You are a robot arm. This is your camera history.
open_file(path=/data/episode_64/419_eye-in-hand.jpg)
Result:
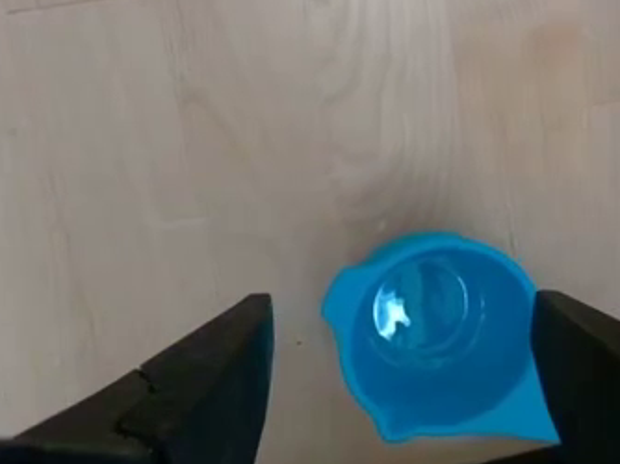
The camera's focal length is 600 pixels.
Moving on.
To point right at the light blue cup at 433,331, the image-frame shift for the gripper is down.
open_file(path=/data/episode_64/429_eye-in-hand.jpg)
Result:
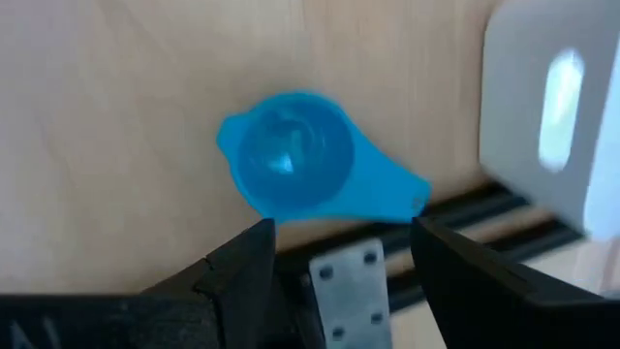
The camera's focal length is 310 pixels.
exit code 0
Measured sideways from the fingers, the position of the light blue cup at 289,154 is 2.4 cm left.
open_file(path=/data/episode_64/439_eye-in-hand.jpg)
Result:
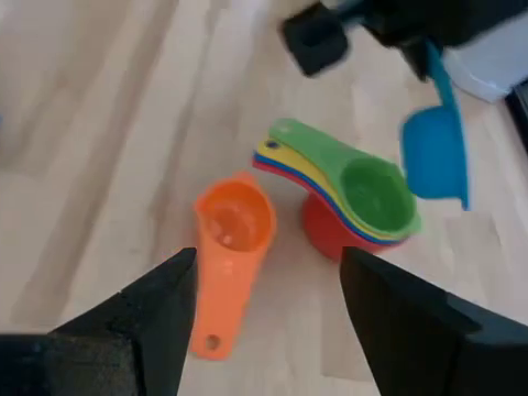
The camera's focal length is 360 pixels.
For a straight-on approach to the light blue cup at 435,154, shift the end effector 11.2 cm right and 0.7 cm up.
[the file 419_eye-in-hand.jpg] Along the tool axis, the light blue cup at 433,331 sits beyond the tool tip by 9.4 cm.
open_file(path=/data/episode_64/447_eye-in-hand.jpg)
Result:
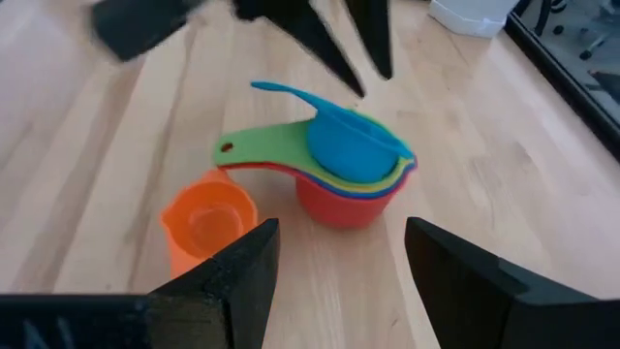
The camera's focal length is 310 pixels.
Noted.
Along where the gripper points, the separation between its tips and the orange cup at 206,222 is 10.8 cm.
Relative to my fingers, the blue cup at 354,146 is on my right.
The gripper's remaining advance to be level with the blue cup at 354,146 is 10.2 cm.
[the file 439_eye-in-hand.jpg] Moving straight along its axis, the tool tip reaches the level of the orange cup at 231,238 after 15.9 cm.
